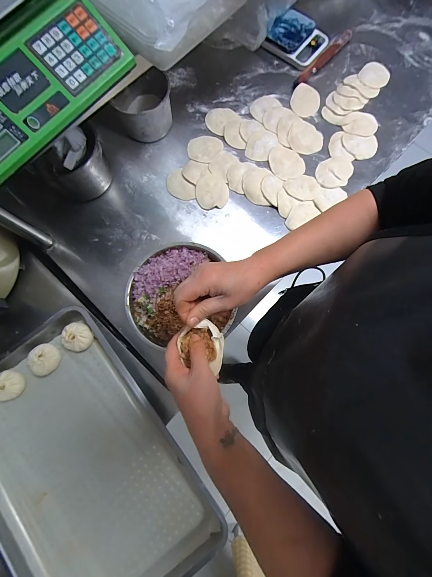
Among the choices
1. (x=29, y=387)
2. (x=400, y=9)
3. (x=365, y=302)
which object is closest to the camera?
(x=365, y=302)

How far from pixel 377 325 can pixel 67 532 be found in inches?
28.59

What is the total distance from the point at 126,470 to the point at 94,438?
0.101 meters

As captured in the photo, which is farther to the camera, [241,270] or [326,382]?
[241,270]

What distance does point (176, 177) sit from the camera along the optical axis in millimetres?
704

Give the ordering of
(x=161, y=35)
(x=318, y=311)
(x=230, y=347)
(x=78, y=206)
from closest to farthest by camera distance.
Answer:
(x=318, y=311), (x=161, y=35), (x=78, y=206), (x=230, y=347)

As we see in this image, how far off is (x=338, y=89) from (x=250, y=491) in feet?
3.266

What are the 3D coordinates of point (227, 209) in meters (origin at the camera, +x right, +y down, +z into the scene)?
(0.032, -0.211, 0.687)

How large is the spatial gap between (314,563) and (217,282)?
1.009ft

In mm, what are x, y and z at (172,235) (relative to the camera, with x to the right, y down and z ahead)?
(-116, -141, 685)

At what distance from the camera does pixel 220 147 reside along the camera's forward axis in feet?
2.392

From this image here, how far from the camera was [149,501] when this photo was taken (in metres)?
0.551

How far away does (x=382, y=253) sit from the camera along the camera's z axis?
0.798ft

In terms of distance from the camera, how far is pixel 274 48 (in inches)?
30.95

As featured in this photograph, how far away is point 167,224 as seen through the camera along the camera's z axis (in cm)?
68.7

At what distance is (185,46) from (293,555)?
0.779 m

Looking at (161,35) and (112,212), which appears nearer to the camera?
(161,35)

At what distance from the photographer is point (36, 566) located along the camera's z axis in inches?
20.44

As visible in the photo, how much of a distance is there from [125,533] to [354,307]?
662 mm

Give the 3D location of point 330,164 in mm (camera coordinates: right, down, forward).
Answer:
(312, -336, 697)

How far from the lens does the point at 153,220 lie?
69.0 centimetres

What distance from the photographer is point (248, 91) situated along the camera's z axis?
776 millimetres
